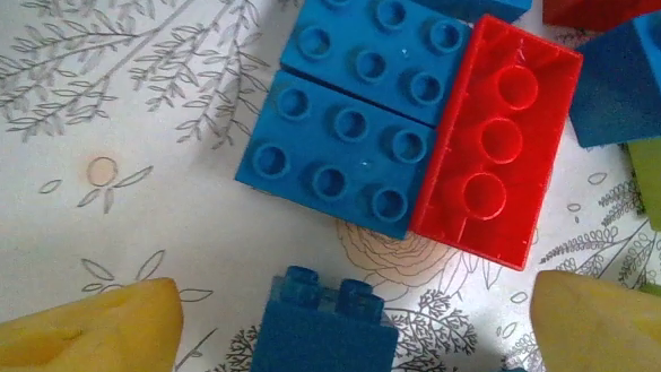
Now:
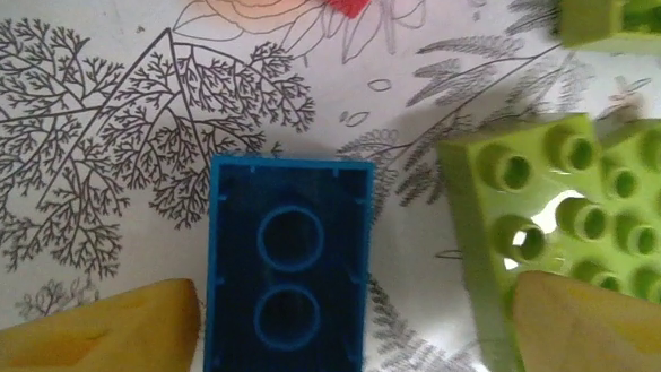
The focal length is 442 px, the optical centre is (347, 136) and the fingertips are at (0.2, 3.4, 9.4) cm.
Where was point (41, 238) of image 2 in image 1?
out of view
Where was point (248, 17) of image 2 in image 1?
[409, 275]
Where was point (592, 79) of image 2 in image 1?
out of view
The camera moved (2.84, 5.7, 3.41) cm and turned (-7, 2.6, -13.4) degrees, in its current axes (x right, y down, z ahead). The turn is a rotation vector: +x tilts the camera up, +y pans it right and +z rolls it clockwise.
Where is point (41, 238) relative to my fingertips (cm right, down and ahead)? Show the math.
Same point in image 1: out of view, so can't triangulate
Estimated depth: about 9.9 cm
Right of the camera: about -7.0 cm
Down from the camera: about 2.3 cm
From the fingertips = (right, down, depth) - fingertips = (-7.0, 2.3, 9.9) - (0.2, 3.4, 9.4) = (-7.2, -1.1, 0.5) cm
Between the fingers? no
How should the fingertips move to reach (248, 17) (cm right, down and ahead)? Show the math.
Same point in image 1: (409, 275)
Lens distortion: small
Without the rotation = (409, 275) rotated by (7, -2.6, 13.4) degrees = (361, 225)
Disparity in y = 225 - 17 = 208 px
Pixels from centre = 225 - 136 = 89 px
Depth = (focal length * move down - pixels from centre * move ahead) / disparity = (442 * 5.7 - 89 * 3.41) / 208 = (2519.4 - 303.49) / 208 = 2215.91 / 208 = 10.7 cm
Right of the camera = (x - centre x) * depth / focal length = (248 - 347) * 10.7 / 442 = -2.4 cm
Down from the camera = (y - centre y) * depth / focal length = (17 - 136) * 10.7 / 442 = -2.9 cm
From the fingertips = (right, down, depth) - fingertips = (-2.4, -2.9, 10.7) - (0.2, 3.4, 9.4) = (-2.6, -6.3, 1.3) cm
Between the fingers? no
